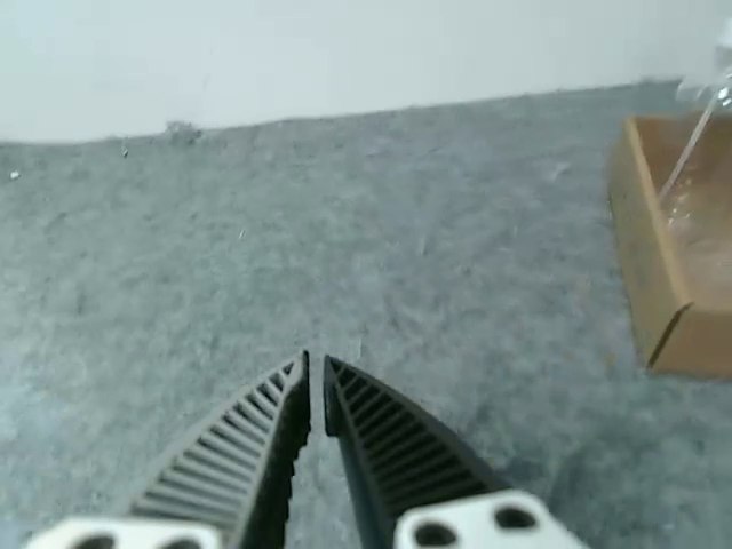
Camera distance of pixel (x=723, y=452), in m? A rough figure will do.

0.21

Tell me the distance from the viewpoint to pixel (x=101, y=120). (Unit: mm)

518

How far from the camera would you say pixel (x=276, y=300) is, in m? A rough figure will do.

0.30

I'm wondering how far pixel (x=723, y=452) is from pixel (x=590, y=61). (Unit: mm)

325

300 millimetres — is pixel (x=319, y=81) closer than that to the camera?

No.

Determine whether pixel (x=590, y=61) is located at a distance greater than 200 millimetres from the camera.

Yes.

